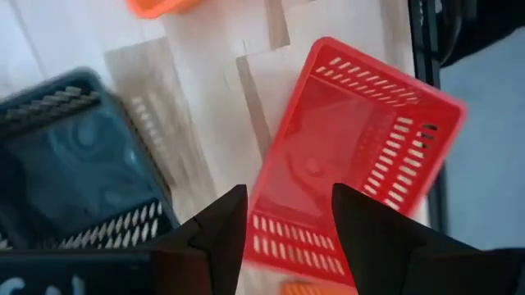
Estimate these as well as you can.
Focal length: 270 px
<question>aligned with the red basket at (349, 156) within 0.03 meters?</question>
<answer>nope</answer>
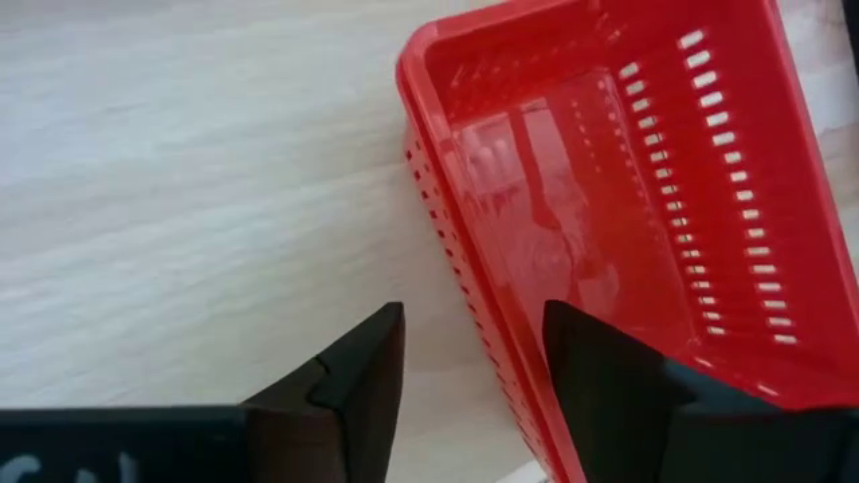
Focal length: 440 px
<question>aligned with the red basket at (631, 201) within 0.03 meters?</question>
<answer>nope</answer>
